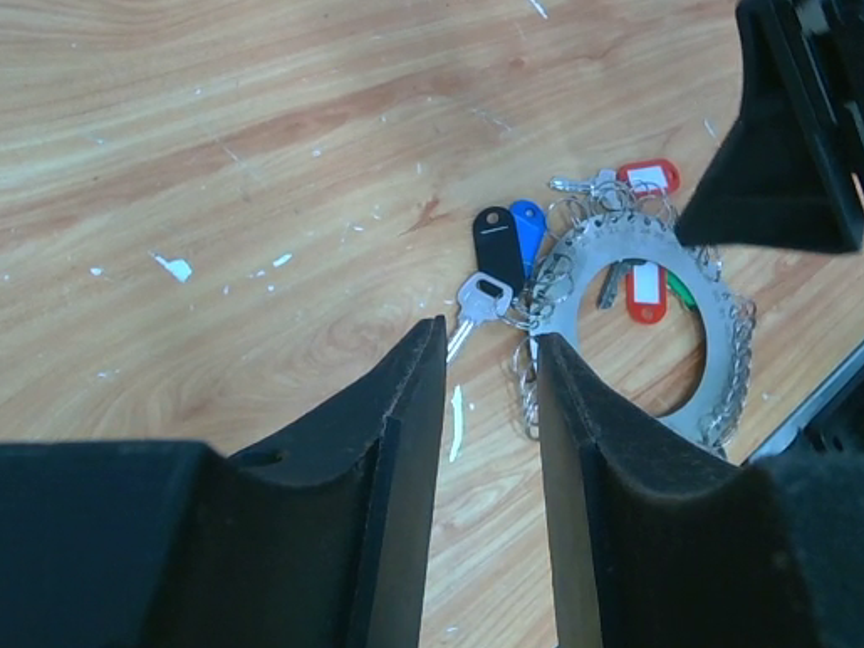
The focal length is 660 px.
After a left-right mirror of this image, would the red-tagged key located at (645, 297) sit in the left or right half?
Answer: Left.
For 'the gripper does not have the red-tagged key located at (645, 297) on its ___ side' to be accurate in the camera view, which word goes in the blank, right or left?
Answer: Left.
